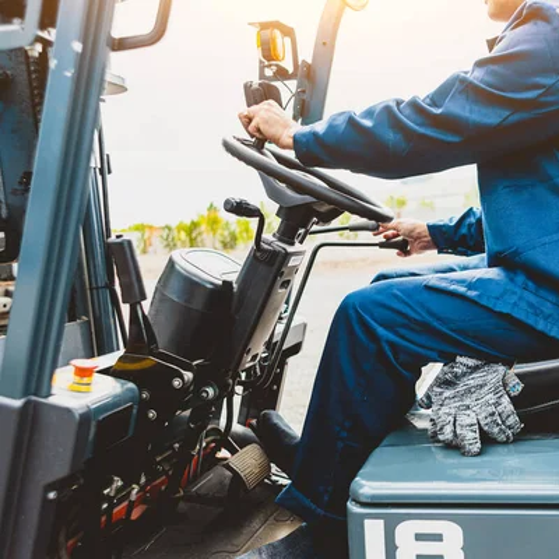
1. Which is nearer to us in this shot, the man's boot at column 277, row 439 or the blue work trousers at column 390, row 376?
blue work trousers
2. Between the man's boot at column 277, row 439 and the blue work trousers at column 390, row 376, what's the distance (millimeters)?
568
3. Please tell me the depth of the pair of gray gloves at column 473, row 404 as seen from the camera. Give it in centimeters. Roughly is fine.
168
